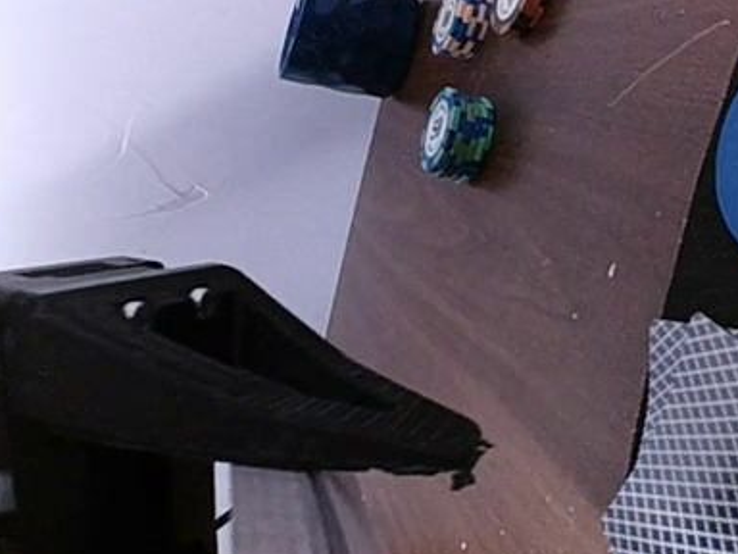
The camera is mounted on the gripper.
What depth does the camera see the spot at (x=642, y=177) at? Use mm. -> 169 millimeters or so.
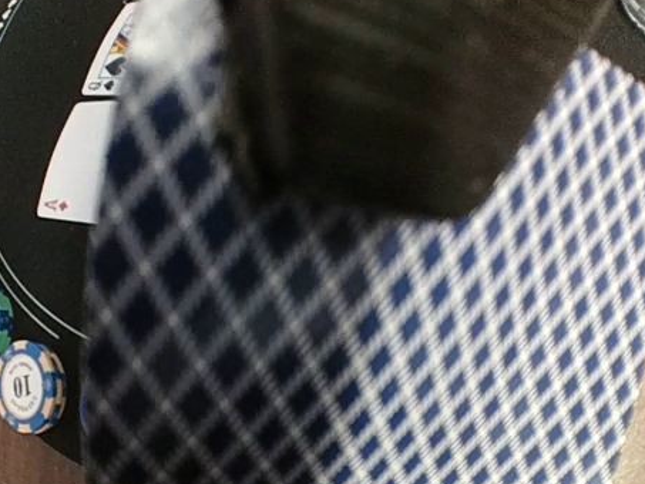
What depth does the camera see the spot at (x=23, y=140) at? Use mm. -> 225 millimeters or so.
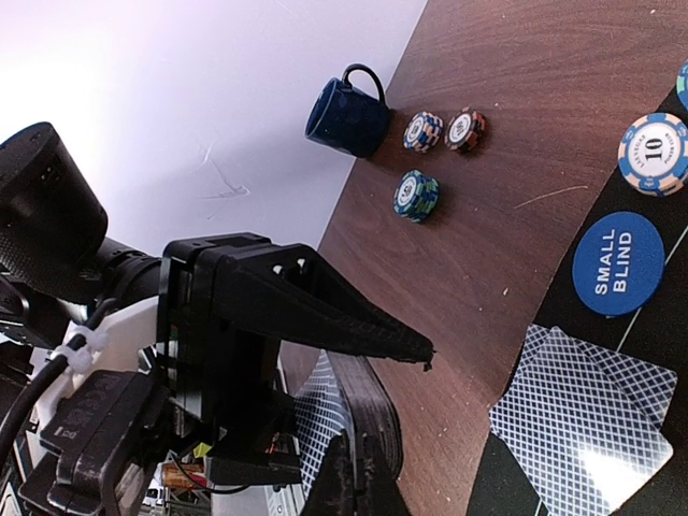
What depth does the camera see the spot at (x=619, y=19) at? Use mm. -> 153 millimeters or so.
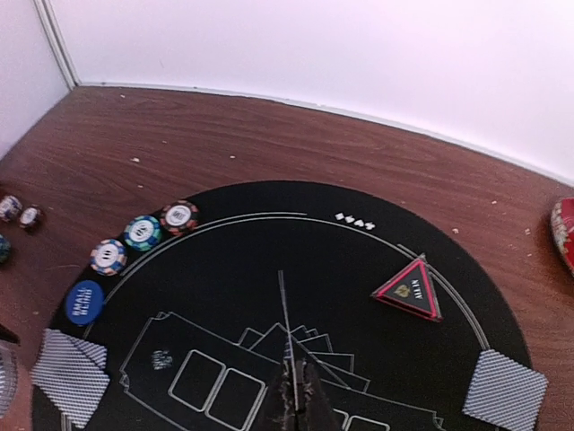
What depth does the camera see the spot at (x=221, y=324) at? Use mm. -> 247 millimeters or so.
